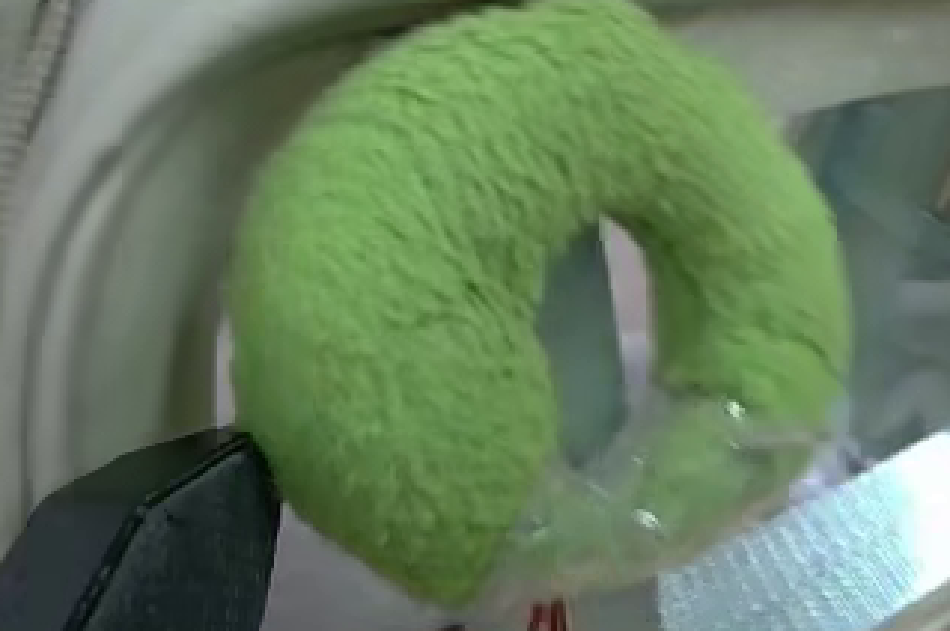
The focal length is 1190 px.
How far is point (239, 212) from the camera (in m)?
0.104
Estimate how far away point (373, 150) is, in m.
0.092
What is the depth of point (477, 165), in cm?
9.4
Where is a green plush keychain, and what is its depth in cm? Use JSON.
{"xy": [409, 221], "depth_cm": 9.2}
